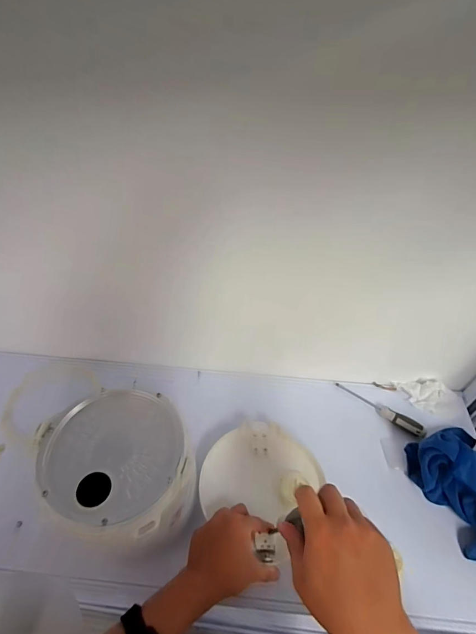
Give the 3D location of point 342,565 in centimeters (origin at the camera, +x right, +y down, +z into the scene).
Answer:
(9.3, 22.1, 30.7)

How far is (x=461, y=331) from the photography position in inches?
27.18

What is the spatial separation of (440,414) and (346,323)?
10.27 inches

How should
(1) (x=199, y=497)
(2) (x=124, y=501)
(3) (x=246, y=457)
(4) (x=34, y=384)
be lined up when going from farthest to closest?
(4) (x=34, y=384) > (3) (x=246, y=457) > (1) (x=199, y=497) > (2) (x=124, y=501)

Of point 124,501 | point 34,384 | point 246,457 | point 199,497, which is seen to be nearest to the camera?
point 124,501

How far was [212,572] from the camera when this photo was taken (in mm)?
433

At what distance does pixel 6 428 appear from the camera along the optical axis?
2.350 feet

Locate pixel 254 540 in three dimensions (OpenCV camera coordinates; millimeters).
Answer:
(25, 340, 525)

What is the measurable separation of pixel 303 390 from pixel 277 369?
83mm

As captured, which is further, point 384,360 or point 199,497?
point 384,360

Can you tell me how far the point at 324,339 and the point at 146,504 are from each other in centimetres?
52.0

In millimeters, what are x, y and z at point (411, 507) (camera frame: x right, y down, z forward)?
(345, 381, 694)

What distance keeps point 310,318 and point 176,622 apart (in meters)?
0.584

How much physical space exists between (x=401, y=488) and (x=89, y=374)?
0.692 m

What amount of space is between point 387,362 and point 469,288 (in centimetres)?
21.7

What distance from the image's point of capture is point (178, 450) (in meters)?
0.457

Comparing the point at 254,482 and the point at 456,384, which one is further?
the point at 456,384

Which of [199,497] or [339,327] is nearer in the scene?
[199,497]

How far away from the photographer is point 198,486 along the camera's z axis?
559 millimetres

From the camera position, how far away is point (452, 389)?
2.517 ft

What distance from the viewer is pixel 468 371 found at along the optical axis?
0.731 metres

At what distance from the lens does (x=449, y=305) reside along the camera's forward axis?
0.694m

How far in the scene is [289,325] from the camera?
0.809 m
